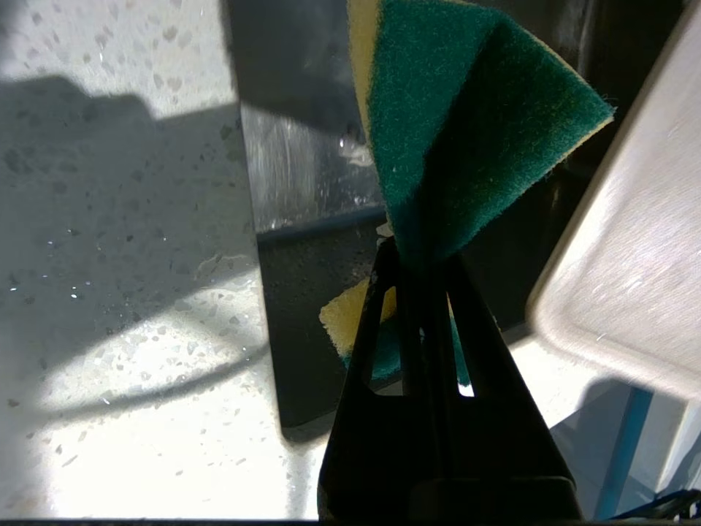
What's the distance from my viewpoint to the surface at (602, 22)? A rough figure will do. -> approx. 51 cm
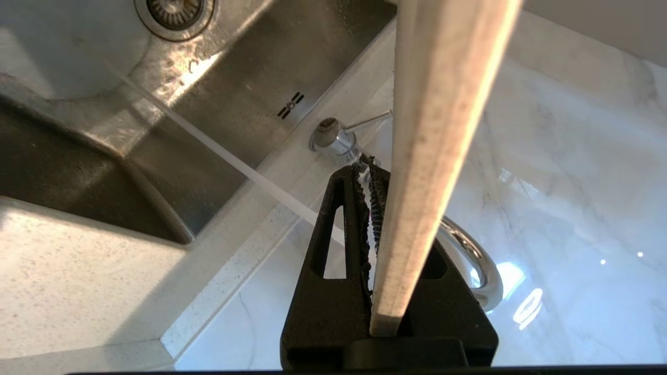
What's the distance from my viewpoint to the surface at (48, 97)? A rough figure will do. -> approx. 44 cm
